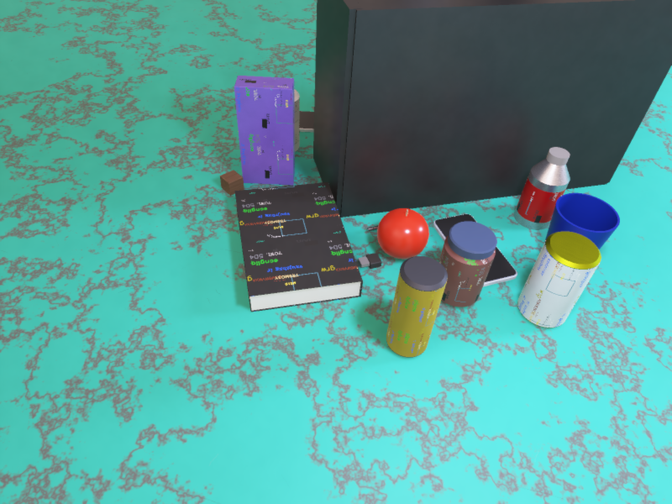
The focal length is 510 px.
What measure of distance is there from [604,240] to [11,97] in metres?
1.124

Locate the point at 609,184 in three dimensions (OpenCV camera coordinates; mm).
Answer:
(500, -124, 928)

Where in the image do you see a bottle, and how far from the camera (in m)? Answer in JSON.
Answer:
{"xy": [543, 190], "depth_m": 0.774}

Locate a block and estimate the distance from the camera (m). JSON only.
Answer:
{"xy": [232, 182], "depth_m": 0.831}

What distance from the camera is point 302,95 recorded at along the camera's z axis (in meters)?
1.107

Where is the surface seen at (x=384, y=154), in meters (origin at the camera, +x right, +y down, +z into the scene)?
(0.072, -0.146, 0.754)

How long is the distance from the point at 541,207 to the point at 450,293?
0.781ft

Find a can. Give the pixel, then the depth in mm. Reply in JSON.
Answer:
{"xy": [558, 278], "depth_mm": 617}

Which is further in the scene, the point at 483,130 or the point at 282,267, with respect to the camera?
the point at 483,130

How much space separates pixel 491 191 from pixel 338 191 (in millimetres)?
274

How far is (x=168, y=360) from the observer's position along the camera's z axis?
61.5cm

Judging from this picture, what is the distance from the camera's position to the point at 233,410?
0.574 m

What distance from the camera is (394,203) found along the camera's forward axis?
0.830 meters

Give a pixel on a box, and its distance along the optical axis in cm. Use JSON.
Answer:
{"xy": [266, 128], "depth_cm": 79.9}

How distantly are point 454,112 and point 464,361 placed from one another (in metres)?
0.352

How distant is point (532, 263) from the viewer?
0.769m

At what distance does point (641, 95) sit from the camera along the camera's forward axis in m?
0.798

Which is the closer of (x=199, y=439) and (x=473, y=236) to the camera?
(x=199, y=439)

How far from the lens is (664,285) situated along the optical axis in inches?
29.56

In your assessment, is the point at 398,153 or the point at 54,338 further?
the point at 398,153

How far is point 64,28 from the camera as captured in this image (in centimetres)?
129.4
